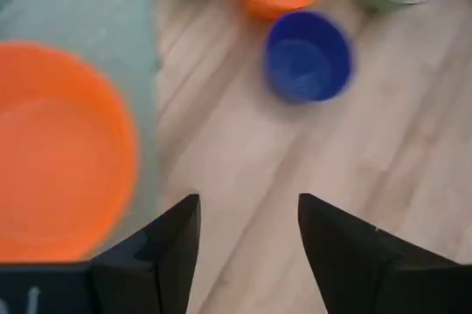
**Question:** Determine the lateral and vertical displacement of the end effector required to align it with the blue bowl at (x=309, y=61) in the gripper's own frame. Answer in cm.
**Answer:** Right 10.2 cm, up 5.1 cm.

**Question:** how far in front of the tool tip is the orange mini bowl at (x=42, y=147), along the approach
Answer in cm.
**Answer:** About 7.2 cm.

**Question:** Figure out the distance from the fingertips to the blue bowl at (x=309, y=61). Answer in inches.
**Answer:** About 12.9 in.

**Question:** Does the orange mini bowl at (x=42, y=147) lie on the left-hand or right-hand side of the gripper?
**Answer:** Left.

